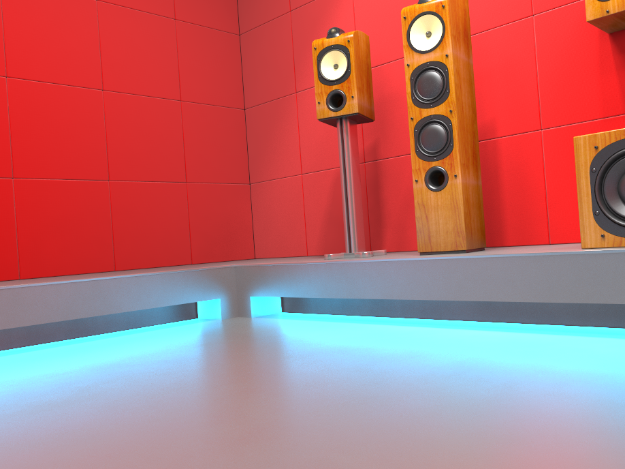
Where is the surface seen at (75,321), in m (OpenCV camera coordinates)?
(-1.00, 0.37, 2.55)

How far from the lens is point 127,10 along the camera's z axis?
3.47 meters

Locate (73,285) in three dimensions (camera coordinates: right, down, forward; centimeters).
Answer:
(-93, 20, 235)

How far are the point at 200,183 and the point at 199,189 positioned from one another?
3 centimetres

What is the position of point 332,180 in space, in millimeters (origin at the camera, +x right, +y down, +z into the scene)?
(117, -310, 3507)

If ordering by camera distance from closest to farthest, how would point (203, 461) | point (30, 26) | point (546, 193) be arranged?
1. point (203, 461)
2. point (546, 193)
3. point (30, 26)

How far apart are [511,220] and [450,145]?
62cm

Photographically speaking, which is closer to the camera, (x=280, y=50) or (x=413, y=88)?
(x=413, y=88)

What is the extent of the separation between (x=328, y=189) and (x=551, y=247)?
1503 mm

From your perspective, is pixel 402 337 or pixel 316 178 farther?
pixel 316 178

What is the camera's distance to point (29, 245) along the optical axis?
9.87 feet

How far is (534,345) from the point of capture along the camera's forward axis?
1.69 meters

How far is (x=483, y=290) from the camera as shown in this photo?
1980 mm

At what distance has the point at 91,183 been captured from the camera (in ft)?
10.7

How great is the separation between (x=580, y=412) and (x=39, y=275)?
2704mm

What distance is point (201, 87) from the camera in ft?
12.5

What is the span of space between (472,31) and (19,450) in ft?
8.40

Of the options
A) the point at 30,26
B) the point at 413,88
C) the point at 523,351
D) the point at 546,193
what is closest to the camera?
the point at 523,351

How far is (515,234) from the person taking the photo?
273cm

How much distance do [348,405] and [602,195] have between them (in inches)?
46.0

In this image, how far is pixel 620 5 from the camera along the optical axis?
7.13ft

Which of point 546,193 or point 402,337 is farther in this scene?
point 546,193

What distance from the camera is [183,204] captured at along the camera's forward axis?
12.0 ft
